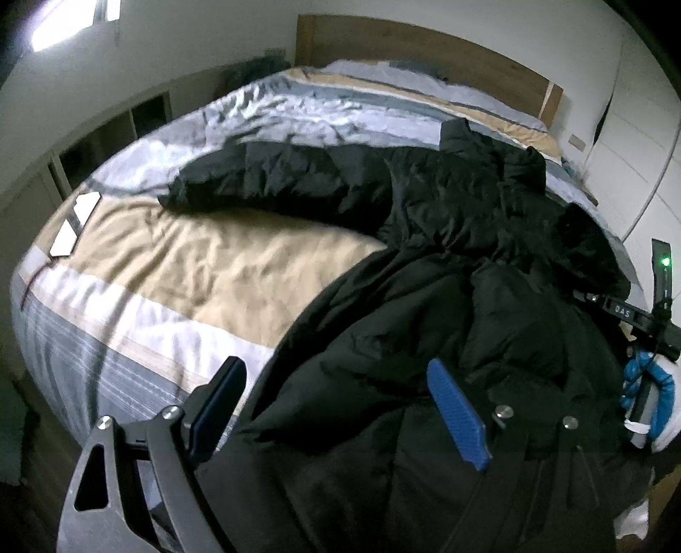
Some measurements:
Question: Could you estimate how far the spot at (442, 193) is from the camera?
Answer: 35.4 cm from the camera.

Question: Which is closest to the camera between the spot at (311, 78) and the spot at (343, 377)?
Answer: The spot at (343, 377) is closer to the camera.

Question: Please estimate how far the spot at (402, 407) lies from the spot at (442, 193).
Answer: Just about 31.9 cm.

